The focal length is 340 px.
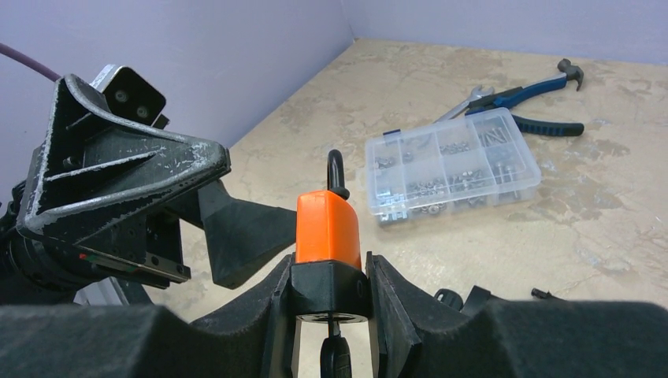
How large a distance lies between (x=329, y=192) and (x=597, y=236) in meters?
0.362

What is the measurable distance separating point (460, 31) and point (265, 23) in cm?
38.9

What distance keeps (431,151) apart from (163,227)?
33.8 cm

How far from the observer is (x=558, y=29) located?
539mm

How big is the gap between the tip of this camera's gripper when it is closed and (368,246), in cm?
29.5

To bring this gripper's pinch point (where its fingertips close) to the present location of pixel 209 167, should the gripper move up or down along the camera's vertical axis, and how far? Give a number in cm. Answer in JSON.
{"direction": "up", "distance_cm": 3.7}

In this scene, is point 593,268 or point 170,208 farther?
point 593,268

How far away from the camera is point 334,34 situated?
2.705 feet

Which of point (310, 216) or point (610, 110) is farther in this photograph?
point (610, 110)

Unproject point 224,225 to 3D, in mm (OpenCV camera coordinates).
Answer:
(-80, 22, 235)

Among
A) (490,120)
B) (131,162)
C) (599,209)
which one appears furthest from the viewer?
(490,120)

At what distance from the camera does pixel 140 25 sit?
54.7 cm

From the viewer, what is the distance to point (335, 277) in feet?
0.351

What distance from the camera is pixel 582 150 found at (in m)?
0.428

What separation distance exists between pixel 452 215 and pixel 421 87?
0.298 metres

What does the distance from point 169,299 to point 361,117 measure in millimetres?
428

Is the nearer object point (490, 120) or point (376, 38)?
point (490, 120)

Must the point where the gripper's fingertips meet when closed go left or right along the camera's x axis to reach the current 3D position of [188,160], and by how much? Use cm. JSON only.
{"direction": "left", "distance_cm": 6.4}

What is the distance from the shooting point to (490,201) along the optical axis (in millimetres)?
414

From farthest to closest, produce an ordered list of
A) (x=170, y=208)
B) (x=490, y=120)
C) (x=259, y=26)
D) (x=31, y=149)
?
(x=259, y=26) → (x=31, y=149) → (x=490, y=120) → (x=170, y=208)

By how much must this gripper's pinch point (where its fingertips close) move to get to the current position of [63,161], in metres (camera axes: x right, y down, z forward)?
(-0.129, -0.042, 0.012)

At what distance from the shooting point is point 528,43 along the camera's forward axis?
1.918 ft

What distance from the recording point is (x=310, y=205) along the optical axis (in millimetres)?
119

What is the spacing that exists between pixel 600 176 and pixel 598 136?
6.8cm

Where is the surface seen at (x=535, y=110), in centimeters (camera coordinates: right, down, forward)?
(28.7, -12.2, 49.9)

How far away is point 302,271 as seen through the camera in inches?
4.29

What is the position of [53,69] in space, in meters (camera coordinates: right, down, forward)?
(-0.418, -0.180, 0.492)
